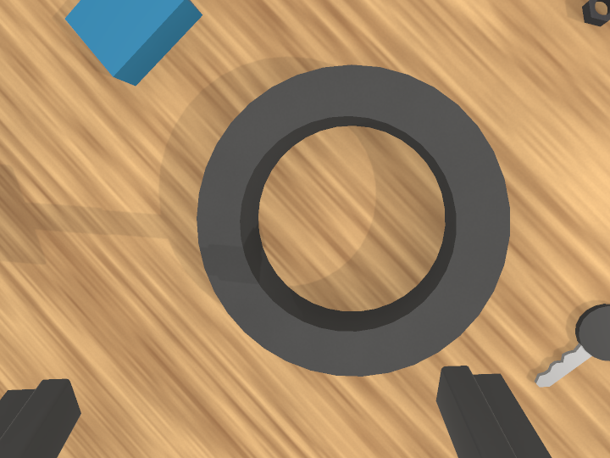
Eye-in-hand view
- Operator question: how far should I jog the arm left/right and up/down to center on the block @ (131, 32) in cm? Answer in JSON. Use signs: + is right and up.
- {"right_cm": -5.3, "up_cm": 7.8}
- The nut @ (593, 14) — how much sideways and how much up or down to line up in cm? Answer in JSON. Positive means right and up.
- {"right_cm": 11.3, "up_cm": 8.4}
- The gripper needs to line up with the key @ (586, 348); what side-to-side move does that take in cm? Answer in JSON. Positive means right.
- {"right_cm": 11.8}
